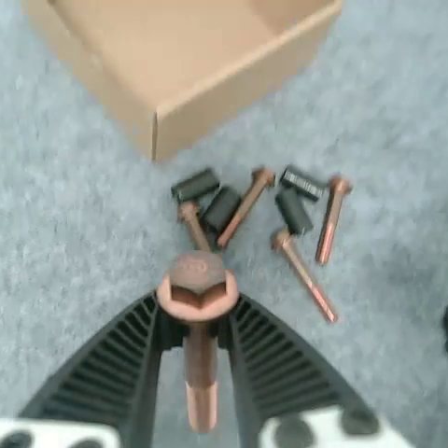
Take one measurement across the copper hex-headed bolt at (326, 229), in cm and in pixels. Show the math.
Actual size: about 7.2 cm
Opposite edges: (316, 260), (343, 178)
Size in the image = sqrt((343 - 316)^2 + (260 - 178)^2) = 86 px
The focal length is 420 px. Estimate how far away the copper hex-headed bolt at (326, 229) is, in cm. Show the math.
Depth = focal length * actual size / size in the image = 420 * 7.2 / 86 = 35.2 cm
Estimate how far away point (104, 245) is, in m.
0.303
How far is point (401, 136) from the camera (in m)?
0.392
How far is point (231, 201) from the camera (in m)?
0.318
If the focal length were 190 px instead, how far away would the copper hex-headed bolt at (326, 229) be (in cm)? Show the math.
Depth = focal length * actual size / size in the image = 190 * 7.2 / 86 = 15.9 cm
